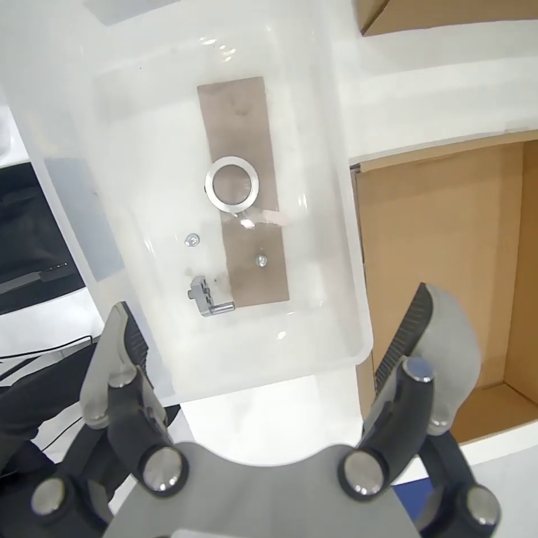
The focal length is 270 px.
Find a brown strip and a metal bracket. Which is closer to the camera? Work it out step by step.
Brown strip: pixel (243, 142), depth ≈ 24.9 cm
Metal bracket: pixel (207, 297), depth ≈ 28.3 cm
Comparison: 24.9 < 28.3
Closer: brown strip
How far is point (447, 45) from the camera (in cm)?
23.1
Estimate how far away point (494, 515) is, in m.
0.060
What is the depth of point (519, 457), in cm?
140.7
